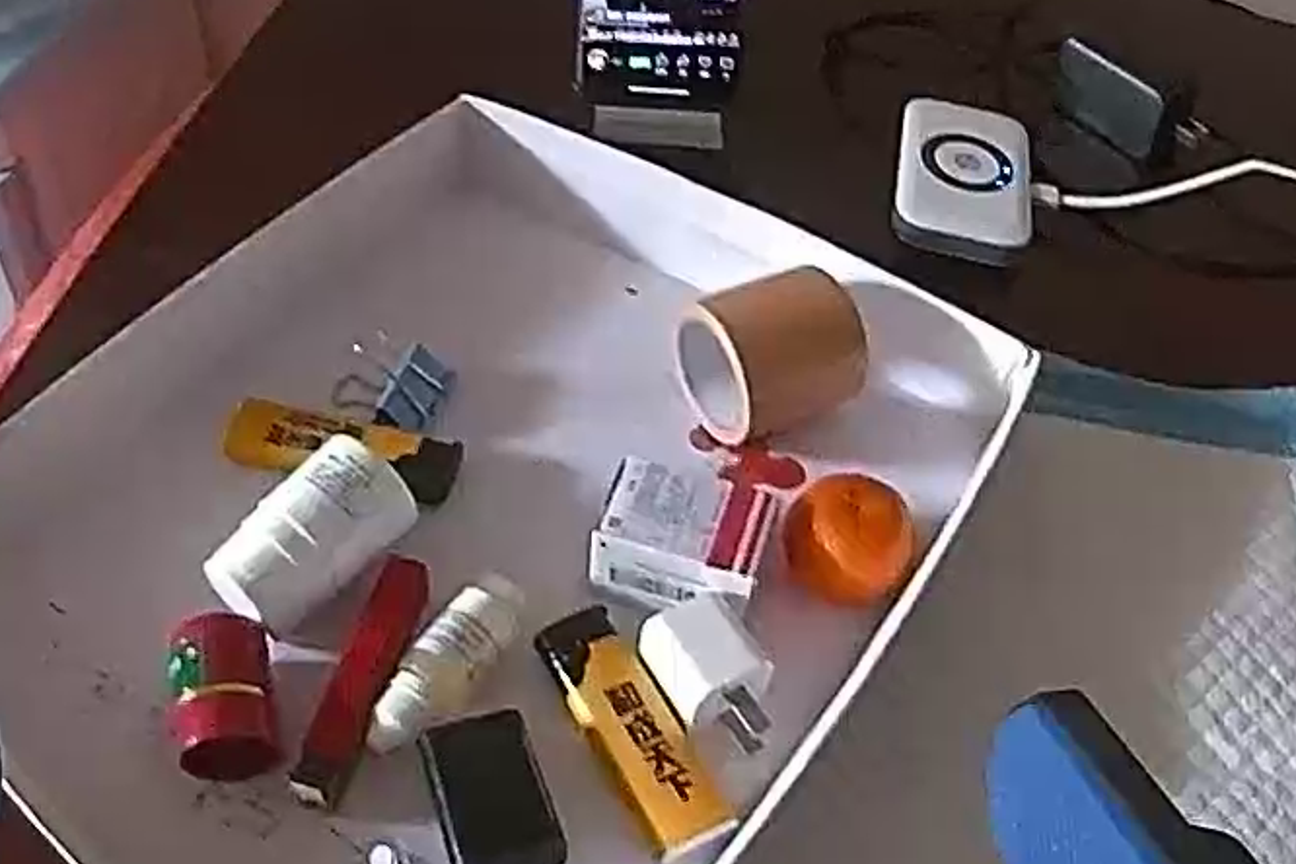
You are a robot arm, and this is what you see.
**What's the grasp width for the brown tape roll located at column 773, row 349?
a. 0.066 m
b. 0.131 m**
a.

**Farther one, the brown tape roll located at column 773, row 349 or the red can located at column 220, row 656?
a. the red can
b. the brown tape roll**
b.

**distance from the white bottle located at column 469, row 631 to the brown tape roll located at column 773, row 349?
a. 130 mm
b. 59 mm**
a.

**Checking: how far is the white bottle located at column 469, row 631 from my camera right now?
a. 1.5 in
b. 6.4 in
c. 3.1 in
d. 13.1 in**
d.

